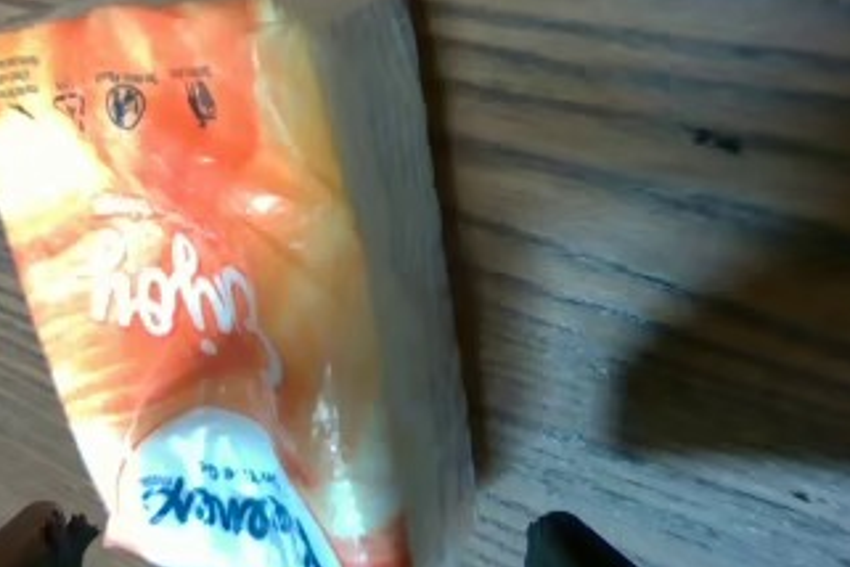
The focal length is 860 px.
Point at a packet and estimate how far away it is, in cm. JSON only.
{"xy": [199, 112], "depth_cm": 8.0}
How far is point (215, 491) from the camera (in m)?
0.10
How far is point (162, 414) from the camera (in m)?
0.10
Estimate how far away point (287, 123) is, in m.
0.08
